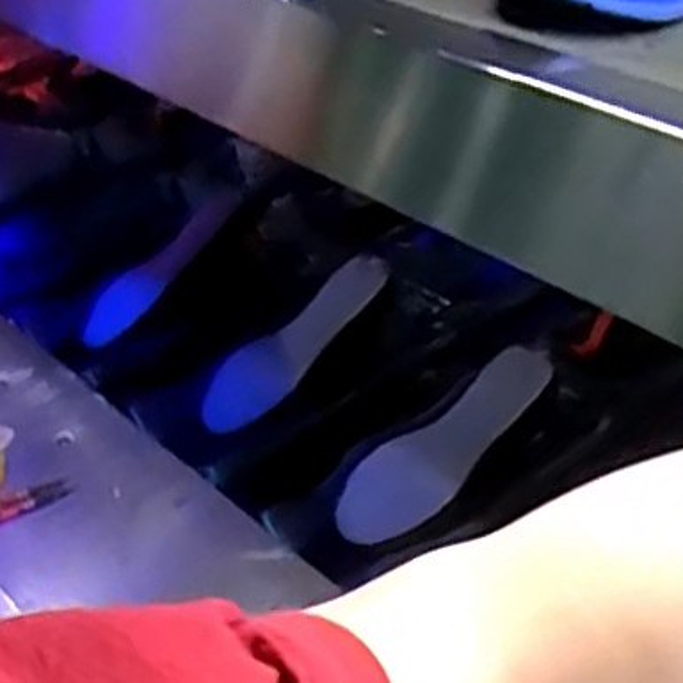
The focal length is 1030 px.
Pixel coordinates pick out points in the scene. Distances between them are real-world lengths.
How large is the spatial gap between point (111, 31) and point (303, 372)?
41.3 centimetres

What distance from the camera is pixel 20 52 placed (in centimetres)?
193.7

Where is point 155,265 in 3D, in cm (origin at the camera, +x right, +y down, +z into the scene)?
(-21.4, -8.7, 117.6)

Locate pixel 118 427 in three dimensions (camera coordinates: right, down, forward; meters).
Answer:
(-0.205, 0.079, 0.932)

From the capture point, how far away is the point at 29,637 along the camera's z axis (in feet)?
0.657

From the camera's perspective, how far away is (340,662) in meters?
0.224

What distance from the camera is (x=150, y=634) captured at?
0.681ft

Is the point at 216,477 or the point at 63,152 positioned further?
the point at 63,152

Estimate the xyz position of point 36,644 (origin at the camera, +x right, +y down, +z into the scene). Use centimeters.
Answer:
(-6.1, 6.1, 20.0)

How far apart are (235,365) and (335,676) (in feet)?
2.732

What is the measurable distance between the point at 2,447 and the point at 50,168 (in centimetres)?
72.2

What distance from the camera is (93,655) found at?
0.201m

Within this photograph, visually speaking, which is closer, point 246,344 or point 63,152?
point 246,344

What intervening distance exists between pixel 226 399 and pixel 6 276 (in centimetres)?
41.9

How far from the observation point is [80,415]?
0.933m

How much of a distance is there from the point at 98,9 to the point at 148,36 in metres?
0.065

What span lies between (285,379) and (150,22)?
1.293 ft

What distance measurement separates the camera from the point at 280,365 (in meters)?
1.052

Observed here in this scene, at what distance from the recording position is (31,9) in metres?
1.048

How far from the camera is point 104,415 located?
0.941m
